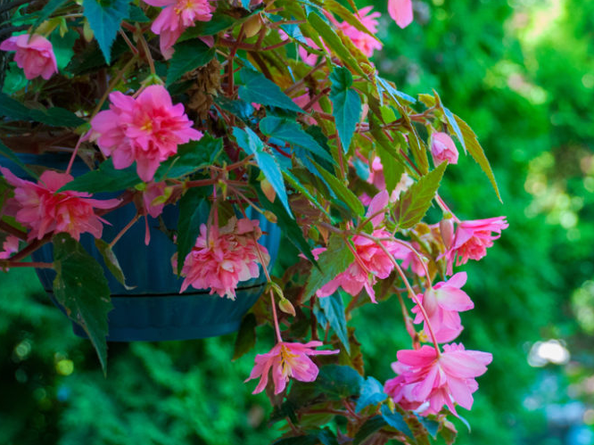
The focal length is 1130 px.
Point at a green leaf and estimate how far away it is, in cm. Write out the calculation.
Location: (82, 291)
Opposite edges: (60, 234), (105, 371)
Span in pixels = sqrt((105 - 60)**2 + (371 - 234)**2) = 144 px
Physical span ~ 10.6 cm
Distance = focal length * physical span / span in pixels = 1130 * 10.6 / 144 = 83.2 cm
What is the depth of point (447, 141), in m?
0.945
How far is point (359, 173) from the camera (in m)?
1.069
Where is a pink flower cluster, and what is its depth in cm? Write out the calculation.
Location: (53, 207)
Opposite edges: (5, 180), (102, 220)
Span in pixels = sqrt((102 - 5)**2 + (220 - 180)**2) = 105 px
Physical span ~ 7.7 cm
Distance = focal length * physical span / span in pixels = 1130 * 7.7 / 105 = 82.9 cm
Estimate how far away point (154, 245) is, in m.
0.968
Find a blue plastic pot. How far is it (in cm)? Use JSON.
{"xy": [151, 272], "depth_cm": 97.0}
